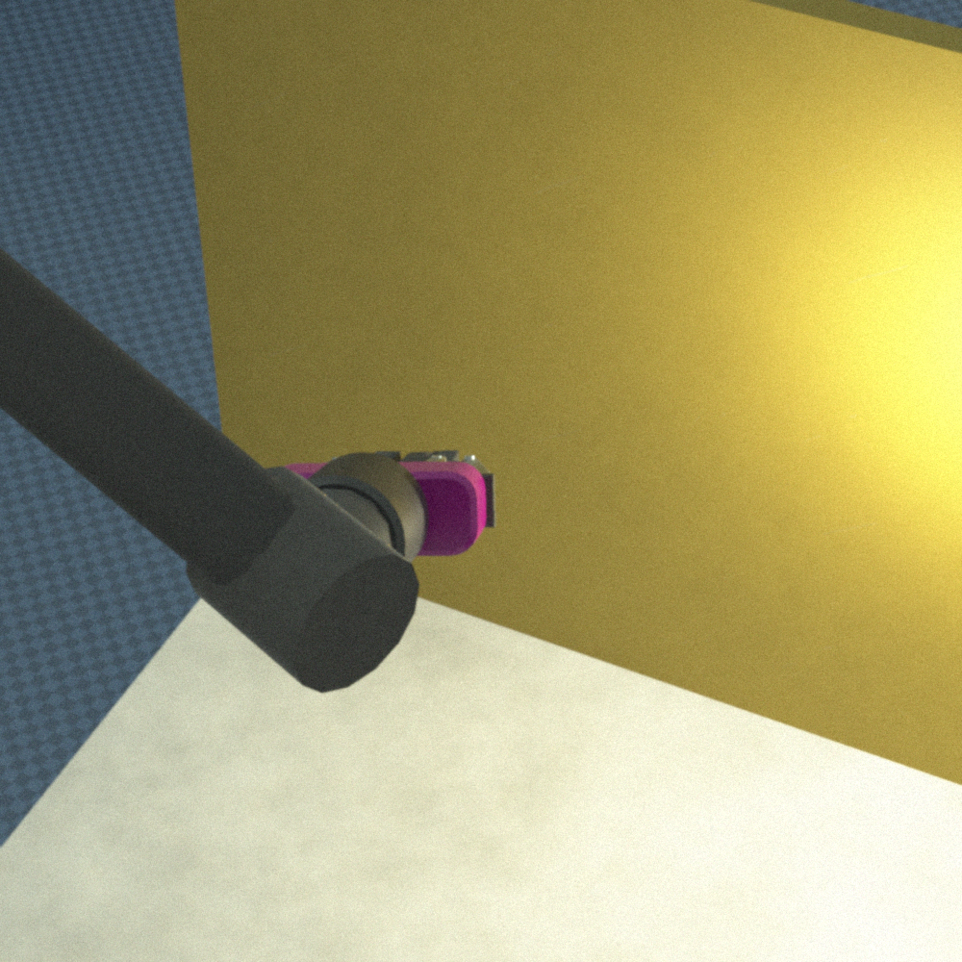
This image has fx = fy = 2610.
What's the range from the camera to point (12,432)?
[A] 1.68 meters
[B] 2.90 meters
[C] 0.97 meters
[B]
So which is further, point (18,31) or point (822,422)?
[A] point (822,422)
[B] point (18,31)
[B]
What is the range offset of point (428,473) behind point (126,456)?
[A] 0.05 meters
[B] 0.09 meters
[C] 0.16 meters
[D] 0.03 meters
[C]
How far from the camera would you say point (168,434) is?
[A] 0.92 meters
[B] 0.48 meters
[A]
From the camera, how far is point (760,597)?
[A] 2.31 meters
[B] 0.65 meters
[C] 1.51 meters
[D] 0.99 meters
[C]
